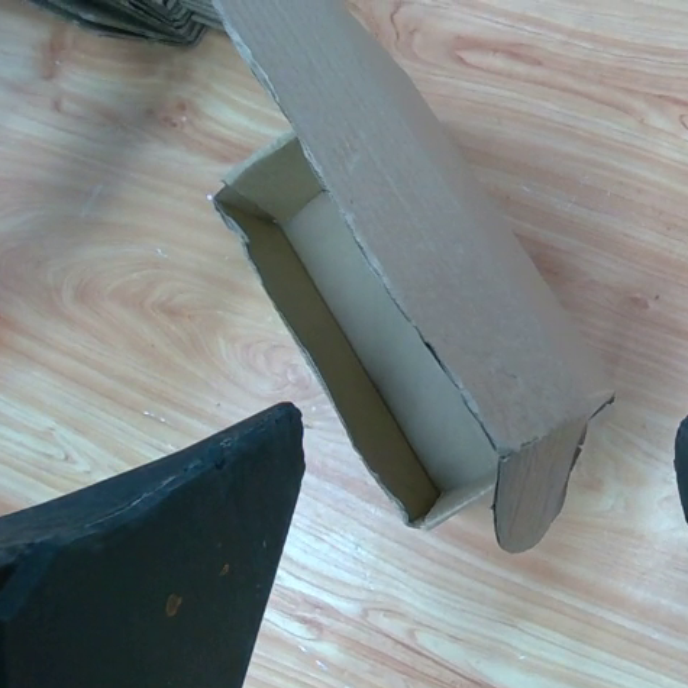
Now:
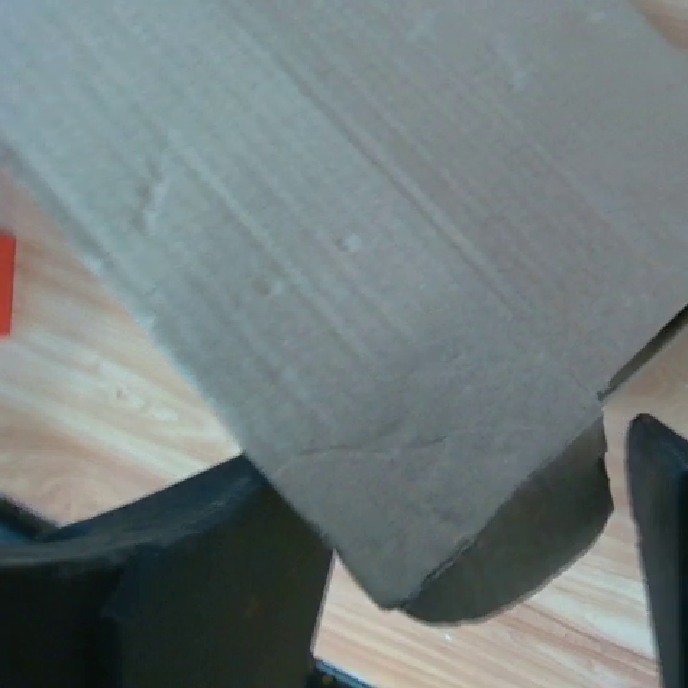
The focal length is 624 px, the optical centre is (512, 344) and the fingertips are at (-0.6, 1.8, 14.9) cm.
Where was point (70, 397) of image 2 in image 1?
[11, 458]
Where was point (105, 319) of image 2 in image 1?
[70, 390]
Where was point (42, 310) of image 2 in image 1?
[4, 378]
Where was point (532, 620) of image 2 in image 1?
[425, 668]
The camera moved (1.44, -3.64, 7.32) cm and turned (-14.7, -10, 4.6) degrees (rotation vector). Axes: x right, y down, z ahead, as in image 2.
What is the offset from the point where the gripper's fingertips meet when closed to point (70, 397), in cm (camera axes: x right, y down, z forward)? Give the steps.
Same point in image 1: (11, 458)
Lens distortion: small
With the camera's turn undone = (11, 458) rotated by (14.7, 10, -4.6) degrees = (180, 324)
Disparity in x = 180 − 70 = 110 px
Pixels from centre = 180 − 512 = -332 px
Depth = (focal length × move right − pixels from centre × move ahead) ÷ disparity = (624 × 1.44 − (-332) × 7.32) ÷ 110 = (898.56 − (-2430.24)) ÷ 110 = 3328.8 ÷ 110 = 30.3 cm
Right of the camera ≈ -21.8 cm
Down from the camera ≈ 2.6 cm
Offset = (right, down, depth) − fingertips = (-21.8, 2.6, 30.3) − (-0.6, 1.8, 14.9) = (-21.2, 0.8, 15.4) cm
Is that point where the fingertips would close? no
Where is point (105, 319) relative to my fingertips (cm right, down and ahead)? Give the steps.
Same point in image 1: (70, 390)
Lens distortion: small
With the camera's turn undone = (70, 390) rotated by (14.7, 10, -4.6) degrees = (213, 260)
Disparity in x = 213 − 105 = 108 px
Pixels from centre = 213 − 512 = -299 px
Depth = (focal length × move right − pixels from centre × move ahead) ÷ disparity = (624 × 1.44 − (-299) × 7.32) ÷ 108 = (898.56 − (-2188.68)) ÷ 108 = 3087.24 ÷ 108 = 28.6 cm
Right of the camera ≈ -18.9 cm
Down from the camera ≈ -1.2 cm
Offset = (right, down, depth) − fingertips = (-18.9, -1.2, 28.6) − (-0.6, 1.8, 14.9) = (-18.3, -3.0, 13.7) cm
Is that point where the fingertips would close? no
